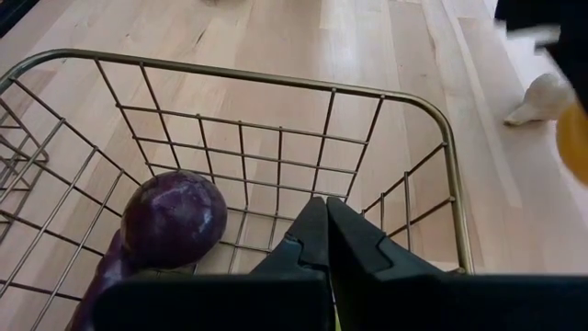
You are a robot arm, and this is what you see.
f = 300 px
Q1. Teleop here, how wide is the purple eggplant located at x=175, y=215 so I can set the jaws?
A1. 66 mm.

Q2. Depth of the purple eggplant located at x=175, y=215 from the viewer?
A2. 185 mm.

